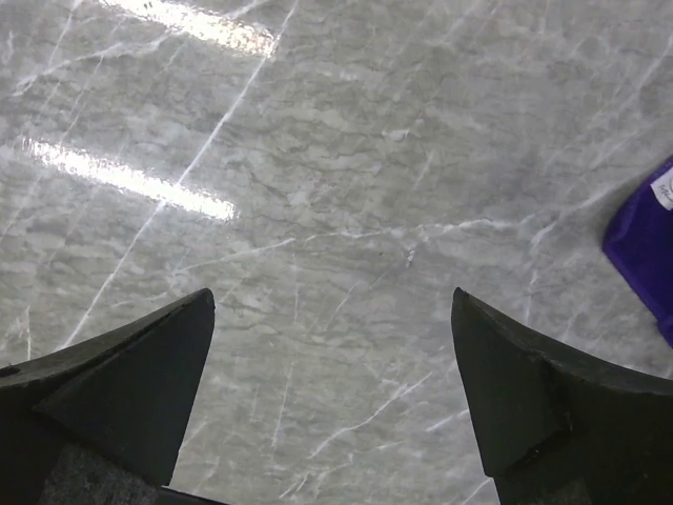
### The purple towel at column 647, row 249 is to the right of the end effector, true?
yes

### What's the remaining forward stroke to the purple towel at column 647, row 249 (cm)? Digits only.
10.4

